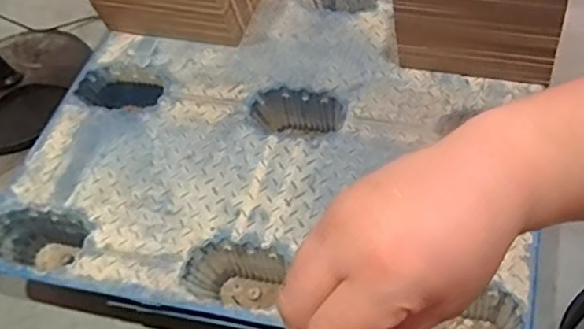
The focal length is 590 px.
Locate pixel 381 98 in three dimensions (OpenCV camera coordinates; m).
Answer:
(0.220, -0.160, 1.403)

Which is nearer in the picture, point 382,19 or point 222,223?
point 222,223

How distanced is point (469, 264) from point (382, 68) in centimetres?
125.4

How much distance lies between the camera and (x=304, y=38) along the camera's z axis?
5.062 feet

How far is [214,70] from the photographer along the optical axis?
154.9cm

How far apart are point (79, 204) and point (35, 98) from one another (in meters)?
0.527

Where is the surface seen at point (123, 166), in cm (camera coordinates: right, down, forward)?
(-37.0, 0.0, 145.4)

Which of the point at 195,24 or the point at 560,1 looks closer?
the point at 560,1

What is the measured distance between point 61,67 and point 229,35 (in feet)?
1.852

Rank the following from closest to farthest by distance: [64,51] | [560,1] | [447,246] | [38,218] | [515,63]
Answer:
[447,246] < [560,1] < [515,63] < [38,218] < [64,51]

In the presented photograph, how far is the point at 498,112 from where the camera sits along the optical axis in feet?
0.886

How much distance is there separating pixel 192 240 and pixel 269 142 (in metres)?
0.274

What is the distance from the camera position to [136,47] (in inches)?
63.55

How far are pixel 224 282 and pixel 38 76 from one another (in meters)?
0.863

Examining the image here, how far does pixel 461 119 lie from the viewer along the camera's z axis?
52.58 inches

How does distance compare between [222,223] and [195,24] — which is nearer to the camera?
[222,223]

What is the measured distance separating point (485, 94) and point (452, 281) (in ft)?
3.946

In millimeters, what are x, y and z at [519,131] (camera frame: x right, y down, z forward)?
(105, -15, 255)

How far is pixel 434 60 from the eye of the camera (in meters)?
1.375

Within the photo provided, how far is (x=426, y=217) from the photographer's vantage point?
0.769 feet

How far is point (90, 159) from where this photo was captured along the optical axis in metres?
1.475

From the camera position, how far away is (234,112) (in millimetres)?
1453

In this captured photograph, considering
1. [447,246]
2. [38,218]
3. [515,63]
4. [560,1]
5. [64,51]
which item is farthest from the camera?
[64,51]
